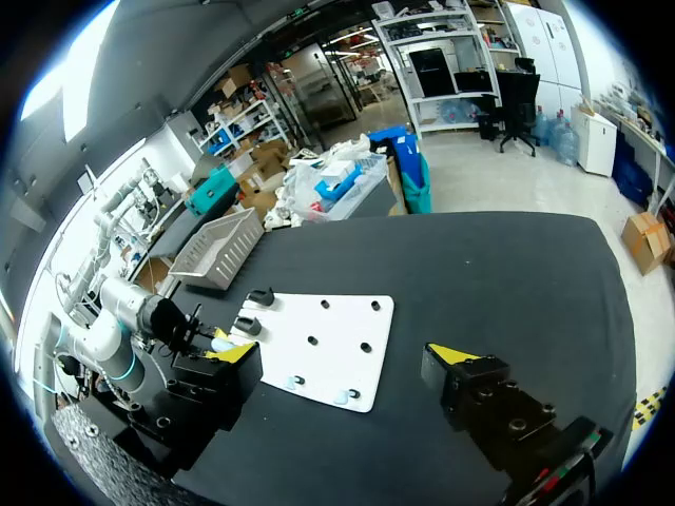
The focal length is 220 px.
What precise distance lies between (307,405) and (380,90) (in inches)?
258.38

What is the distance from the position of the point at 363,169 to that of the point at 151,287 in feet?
10.130

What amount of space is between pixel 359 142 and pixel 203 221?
105.4cm

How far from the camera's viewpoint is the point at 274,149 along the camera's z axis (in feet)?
8.956

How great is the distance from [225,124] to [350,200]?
3.988m

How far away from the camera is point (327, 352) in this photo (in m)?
0.284

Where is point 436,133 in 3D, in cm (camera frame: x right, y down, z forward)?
(131.0, -183.9, 251.7)

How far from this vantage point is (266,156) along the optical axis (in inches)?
105.12

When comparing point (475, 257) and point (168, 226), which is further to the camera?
point (168, 226)

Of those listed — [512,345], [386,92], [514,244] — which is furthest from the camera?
[386,92]

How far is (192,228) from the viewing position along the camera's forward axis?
3.856ft

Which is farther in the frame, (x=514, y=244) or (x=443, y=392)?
(x=514, y=244)

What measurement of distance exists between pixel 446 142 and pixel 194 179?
3.959 meters

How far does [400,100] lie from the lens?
14.407ft

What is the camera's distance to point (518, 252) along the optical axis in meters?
0.261

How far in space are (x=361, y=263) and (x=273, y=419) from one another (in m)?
0.287

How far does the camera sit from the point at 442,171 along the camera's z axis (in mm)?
1845

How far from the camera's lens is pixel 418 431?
18.0 centimetres

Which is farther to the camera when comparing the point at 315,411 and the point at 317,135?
the point at 317,135

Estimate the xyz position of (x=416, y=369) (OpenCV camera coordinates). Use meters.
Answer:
(0.087, 0.123, 0.231)

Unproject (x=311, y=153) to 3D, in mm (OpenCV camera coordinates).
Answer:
(-187, -685, 1237)

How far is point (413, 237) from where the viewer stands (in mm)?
370

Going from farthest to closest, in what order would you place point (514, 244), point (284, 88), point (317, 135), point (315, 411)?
point (317, 135) > point (284, 88) > point (514, 244) > point (315, 411)
